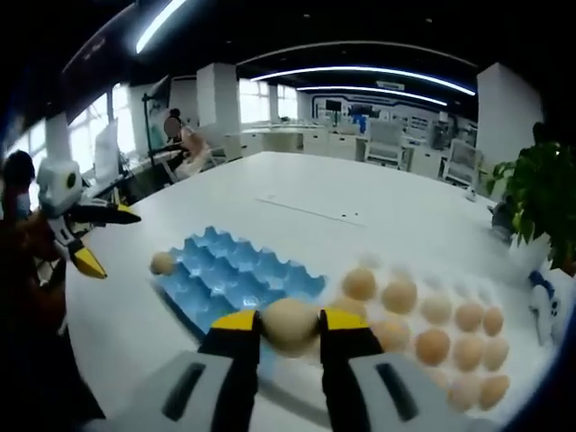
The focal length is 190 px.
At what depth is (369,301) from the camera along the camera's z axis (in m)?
0.186

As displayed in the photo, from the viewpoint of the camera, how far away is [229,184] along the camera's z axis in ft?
2.037

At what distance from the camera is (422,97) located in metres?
3.898

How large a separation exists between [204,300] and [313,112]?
794.9 centimetres

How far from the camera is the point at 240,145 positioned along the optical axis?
337.9 centimetres

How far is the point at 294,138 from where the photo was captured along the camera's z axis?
3453 millimetres

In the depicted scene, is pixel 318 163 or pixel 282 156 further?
pixel 282 156

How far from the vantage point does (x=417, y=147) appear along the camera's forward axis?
190.4 cm

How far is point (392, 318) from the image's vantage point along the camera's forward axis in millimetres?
147

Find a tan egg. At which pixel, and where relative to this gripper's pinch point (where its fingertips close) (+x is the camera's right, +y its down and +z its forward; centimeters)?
[290, 324], offset (-1.1, 0.4, -2.9)

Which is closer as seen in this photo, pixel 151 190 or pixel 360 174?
pixel 360 174

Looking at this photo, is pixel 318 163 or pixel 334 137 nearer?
pixel 318 163

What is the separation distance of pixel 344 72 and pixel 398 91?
1.860 meters

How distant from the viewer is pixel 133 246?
325mm

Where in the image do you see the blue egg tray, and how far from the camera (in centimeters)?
(236, 279), 23.0 centimeters

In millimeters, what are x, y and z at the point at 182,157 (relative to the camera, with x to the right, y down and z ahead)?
(-1367, -823, 2009)

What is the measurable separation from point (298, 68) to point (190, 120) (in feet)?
10.553

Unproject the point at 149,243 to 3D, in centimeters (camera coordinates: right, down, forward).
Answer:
(-31.4, 4.6, 33.7)

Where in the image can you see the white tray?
(531, 378)

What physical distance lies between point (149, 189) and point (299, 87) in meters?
6.447
